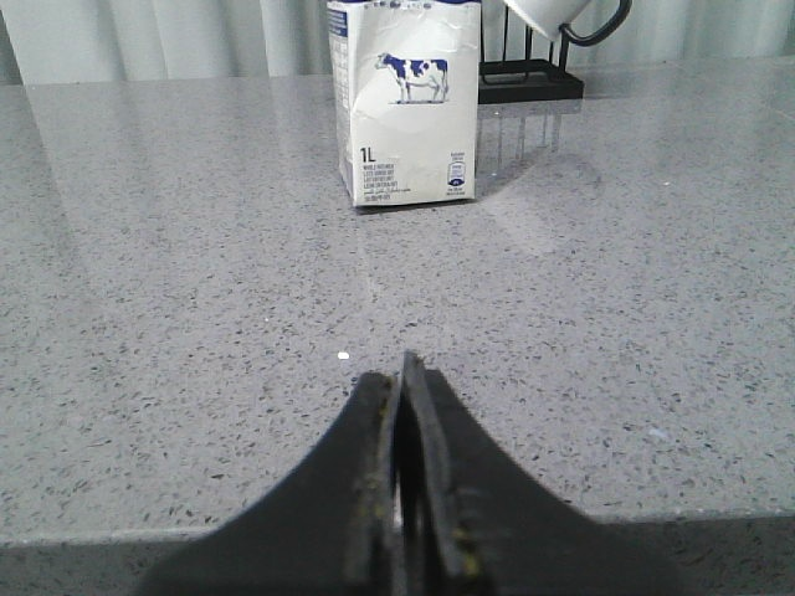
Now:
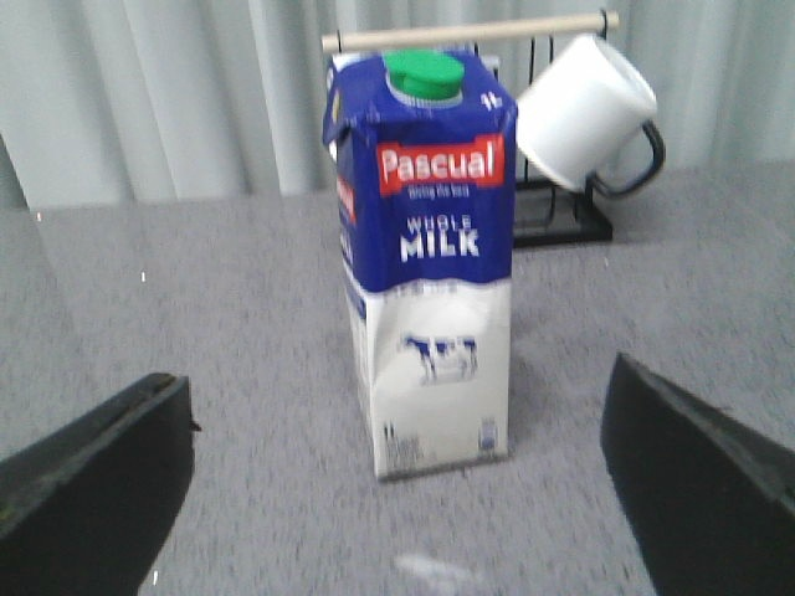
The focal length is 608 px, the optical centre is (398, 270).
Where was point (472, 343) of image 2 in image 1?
[444, 64]
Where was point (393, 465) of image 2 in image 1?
[370, 190]
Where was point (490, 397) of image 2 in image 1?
[459, 128]
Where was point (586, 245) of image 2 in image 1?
[559, 100]
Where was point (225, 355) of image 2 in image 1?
[215, 156]
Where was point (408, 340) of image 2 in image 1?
[385, 56]
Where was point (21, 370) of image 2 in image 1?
[20, 165]
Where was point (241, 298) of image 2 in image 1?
[230, 129]
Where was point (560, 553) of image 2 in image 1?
[517, 243]
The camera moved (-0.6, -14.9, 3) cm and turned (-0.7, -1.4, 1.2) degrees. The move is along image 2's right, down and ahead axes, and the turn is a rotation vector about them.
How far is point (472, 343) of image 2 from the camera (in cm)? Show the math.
Match in image 1: (444, 64)
Lens distortion: small
With the camera's turn undone = (444, 64) rotated by (0.7, 1.4, -1.2) degrees = (455, 54)
Shift in y = 54 - 343 = -289 px
Pixels from centre = 54 - 270 = -216 px
Depth = (focal length * move down - pixels from centre * move ahead) / shift = (608 * (-14.9) - (-216) * 3) / (-289) = (-9059.2 - (-648)) / (-289) = -8411.2 / (-289) = 29.1 cm
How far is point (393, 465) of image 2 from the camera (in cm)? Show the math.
Match in image 1: (370, 190)
Lens distortion: small
With the camera's turn undone = (370, 190) rotated by (0.7, 1.4, -1.2) degrees = (383, 183)
Shift in y = 183 - 465 = -282 px
Pixels from centre = 183 - 270 = -87 px
Depth = (focal length * move down - pixels from centre * move ahead) / shift = (608 * (-14.9) - (-87) * 3) / (-282) = (-9059.2 - (-261)) / (-282) = -8798.2 / (-282) = 31.2 cm
